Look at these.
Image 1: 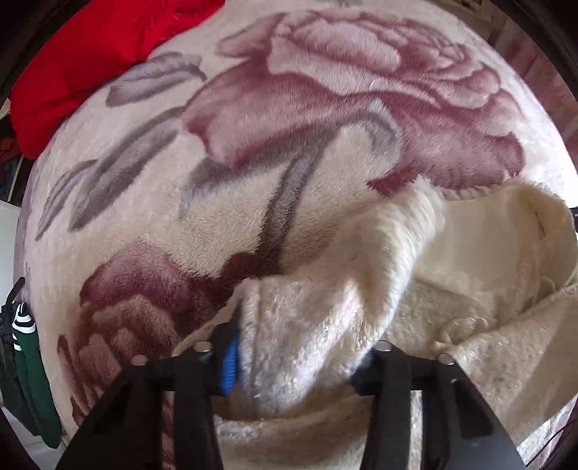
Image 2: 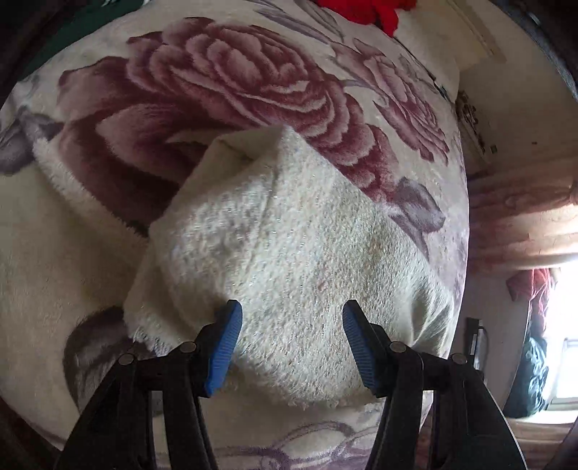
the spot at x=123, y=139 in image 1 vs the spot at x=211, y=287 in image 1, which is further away spot at x=123, y=139 in image 1
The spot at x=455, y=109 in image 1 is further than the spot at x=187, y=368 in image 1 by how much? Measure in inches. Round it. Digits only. 4
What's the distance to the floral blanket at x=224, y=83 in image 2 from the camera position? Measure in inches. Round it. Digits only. 8
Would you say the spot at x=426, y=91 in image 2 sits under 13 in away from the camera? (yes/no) no
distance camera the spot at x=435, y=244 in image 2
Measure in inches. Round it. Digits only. 16
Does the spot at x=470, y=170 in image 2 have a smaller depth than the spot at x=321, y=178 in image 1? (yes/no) no
